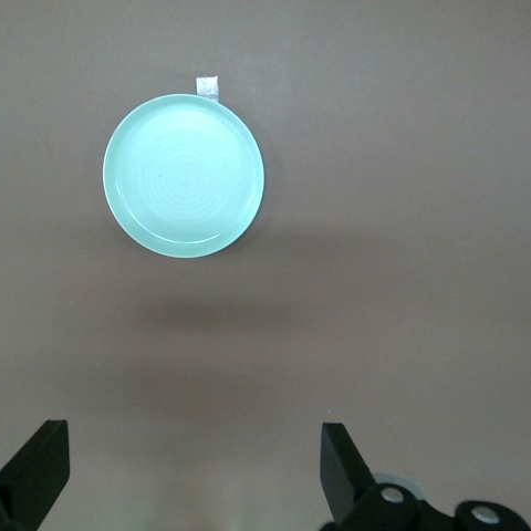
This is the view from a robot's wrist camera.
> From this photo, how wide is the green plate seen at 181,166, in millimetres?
186 millimetres
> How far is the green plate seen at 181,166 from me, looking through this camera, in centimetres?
50.1 centimetres
